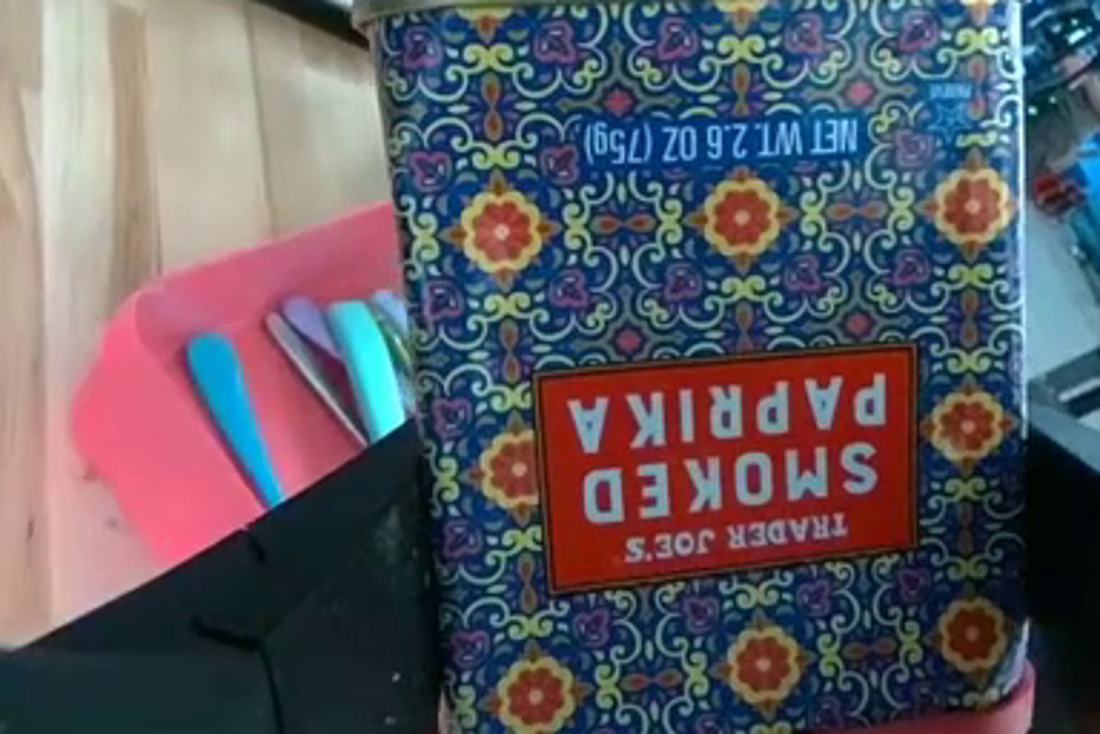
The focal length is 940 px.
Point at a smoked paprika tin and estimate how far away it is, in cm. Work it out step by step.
Position in the image: (703, 147)
Endpoints: (415, 380), (1020, 362)
Apparent size = √((1020 − 415)² + (380 − 362)²) = 605 px
Real size ≈ 5.7 cm
Depth = focal length × real size / apparent size = 940 × 5.7 / 605 = 8.9 cm
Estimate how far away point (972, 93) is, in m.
0.086
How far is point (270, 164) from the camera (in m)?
0.462
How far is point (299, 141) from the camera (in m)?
0.483
